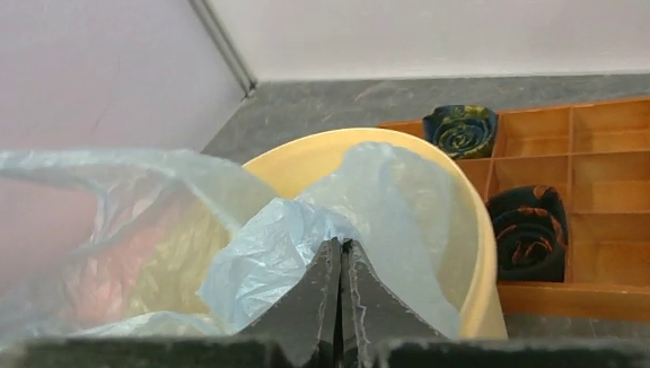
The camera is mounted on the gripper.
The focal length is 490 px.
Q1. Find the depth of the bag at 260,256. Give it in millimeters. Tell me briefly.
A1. Along the camera's viewing axis, the bag at 260,256 is 174 millimeters out.

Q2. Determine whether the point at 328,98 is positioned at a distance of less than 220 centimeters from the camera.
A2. Yes.

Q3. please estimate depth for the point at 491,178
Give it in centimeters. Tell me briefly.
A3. In this image, the depth of the point at 491,178 is roughly 54.6 centimeters.

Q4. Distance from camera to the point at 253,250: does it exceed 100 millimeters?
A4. Yes.

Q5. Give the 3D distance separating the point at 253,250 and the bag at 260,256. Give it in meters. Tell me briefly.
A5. The straight-line distance between the point at 253,250 and the bag at 260,256 is 0.005 meters.

